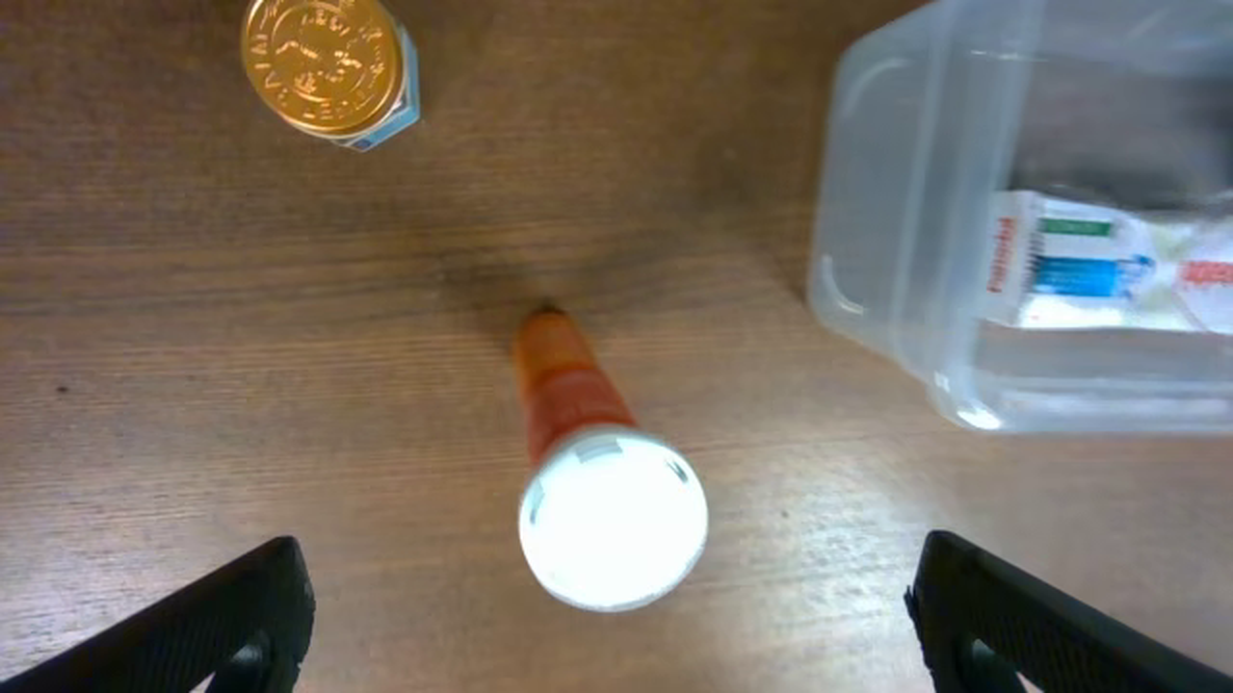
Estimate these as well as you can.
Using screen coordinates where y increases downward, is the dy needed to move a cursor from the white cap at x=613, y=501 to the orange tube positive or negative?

negative

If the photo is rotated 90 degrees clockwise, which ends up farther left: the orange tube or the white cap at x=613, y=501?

the white cap

